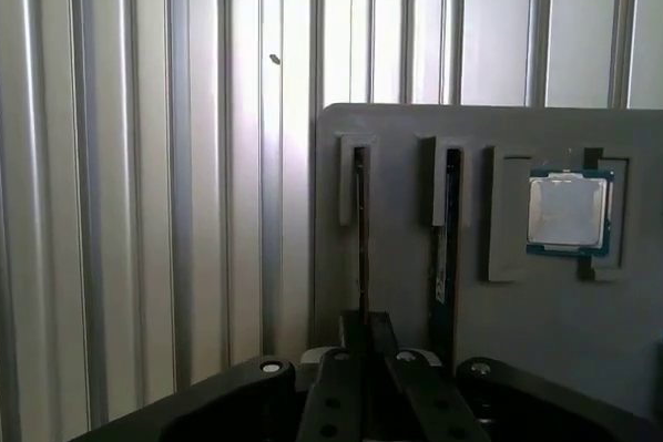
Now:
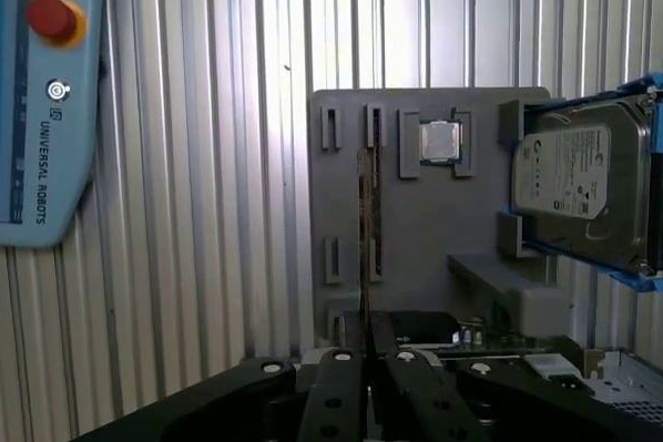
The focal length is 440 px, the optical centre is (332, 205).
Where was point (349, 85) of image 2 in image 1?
[393, 92]
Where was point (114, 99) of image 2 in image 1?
out of view
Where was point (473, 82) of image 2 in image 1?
[625, 99]
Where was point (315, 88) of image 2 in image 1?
[327, 98]
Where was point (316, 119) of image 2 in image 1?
[328, 154]
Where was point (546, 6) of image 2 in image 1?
out of view
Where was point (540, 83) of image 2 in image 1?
out of view
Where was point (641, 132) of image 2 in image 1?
out of view
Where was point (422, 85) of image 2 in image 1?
[531, 102]
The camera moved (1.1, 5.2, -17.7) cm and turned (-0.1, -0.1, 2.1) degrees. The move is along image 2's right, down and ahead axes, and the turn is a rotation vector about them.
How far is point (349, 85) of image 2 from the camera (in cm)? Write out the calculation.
In image 1: (393, 92)
Lens distortion: small
Corrected for the turn = (393, 92) rotated by (0.1, 0.1, -2.1) degrees = (390, 89)
Parallax in x = 390 − 349 = 41 px
Pixels from centre = 390 − 332 = 58 px
Depth = (focal length × move right − pixels from centre × move ahead) ÷ parallax = (440 × 1.1 − 58 × (-17.7)) ÷ 41 = (484 − (-1026.6)) ÷ 41 = 1510.6 ÷ 41 = 36.8 cm
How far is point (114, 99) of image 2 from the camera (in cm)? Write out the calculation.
In image 1: out of view, so can't triangulate
Estimated depth ≈ 36.2 cm
